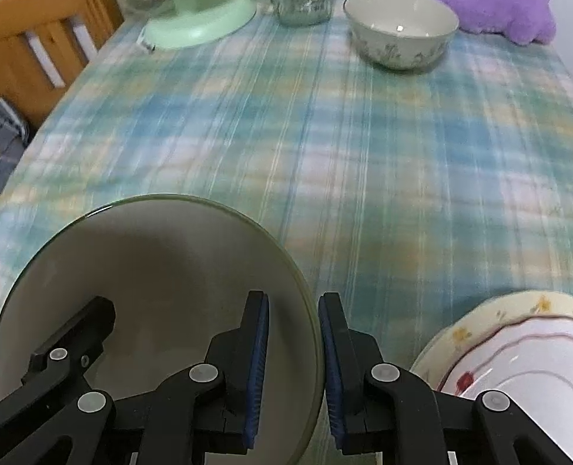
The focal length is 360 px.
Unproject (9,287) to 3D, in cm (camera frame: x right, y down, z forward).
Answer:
(-27.0, 5.9, 27.5)

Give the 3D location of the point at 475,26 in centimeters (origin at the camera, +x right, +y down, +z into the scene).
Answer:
(25.9, -27.8, 38.6)

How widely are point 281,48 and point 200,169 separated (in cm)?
20.1

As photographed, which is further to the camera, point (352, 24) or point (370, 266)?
point (352, 24)

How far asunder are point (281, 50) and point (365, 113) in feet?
0.48

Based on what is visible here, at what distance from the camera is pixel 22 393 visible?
0.265 ft

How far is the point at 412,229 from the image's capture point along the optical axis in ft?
0.89

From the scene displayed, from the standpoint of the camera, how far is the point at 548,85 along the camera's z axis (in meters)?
0.34

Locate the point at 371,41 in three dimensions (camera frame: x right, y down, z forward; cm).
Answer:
(8.4, -18.9, 31.7)

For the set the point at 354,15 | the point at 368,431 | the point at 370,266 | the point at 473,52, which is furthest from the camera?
the point at 473,52

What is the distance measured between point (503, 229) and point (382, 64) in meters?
0.21

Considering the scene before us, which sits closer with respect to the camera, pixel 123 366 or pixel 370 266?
pixel 123 366

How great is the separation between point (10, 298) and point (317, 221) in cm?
21.9

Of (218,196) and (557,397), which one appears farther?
(218,196)

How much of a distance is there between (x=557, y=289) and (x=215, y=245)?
266 millimetres

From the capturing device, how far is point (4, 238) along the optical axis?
11.94 inches

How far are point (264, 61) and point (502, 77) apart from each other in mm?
291

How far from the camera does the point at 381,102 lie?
341mm

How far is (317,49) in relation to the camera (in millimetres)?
396

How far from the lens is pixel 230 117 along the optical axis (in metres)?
0.35

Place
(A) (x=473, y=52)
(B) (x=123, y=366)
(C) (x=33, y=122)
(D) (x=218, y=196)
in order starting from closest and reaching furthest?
(B) (x=123, y=366) < (D) (x=218, y=196) < (A) (x=473, y=52) < (C) (x=33, y=122)

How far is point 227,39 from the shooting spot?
426 mm

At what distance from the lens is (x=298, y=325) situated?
0.11m
